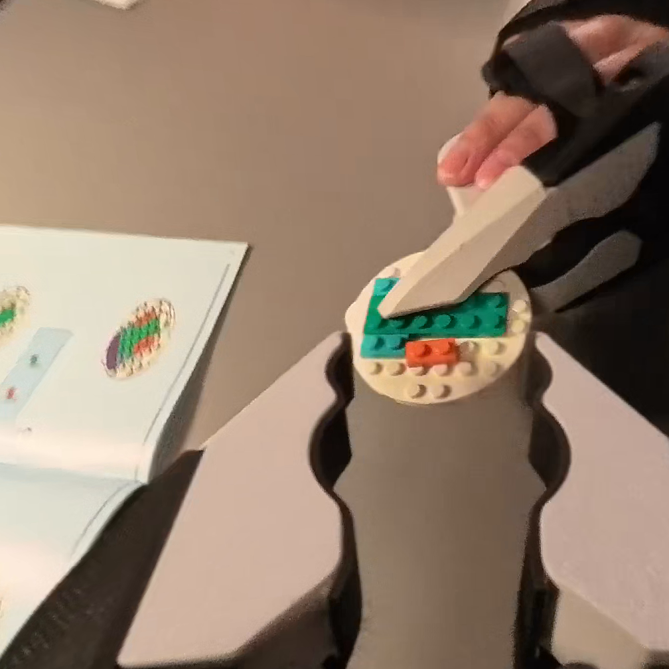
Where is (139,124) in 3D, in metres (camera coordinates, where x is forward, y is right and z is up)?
(0.372, -0.108, 0.122)

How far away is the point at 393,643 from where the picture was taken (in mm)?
174

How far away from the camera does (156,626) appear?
0.221 feet

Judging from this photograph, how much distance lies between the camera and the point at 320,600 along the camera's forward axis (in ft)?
0.22

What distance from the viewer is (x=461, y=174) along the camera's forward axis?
7.11 inches

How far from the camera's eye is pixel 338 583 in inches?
2.70

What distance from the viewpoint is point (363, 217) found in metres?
0.28

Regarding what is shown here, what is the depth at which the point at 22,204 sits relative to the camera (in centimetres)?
35.6

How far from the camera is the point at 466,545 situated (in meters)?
0.18

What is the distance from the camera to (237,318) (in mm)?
271
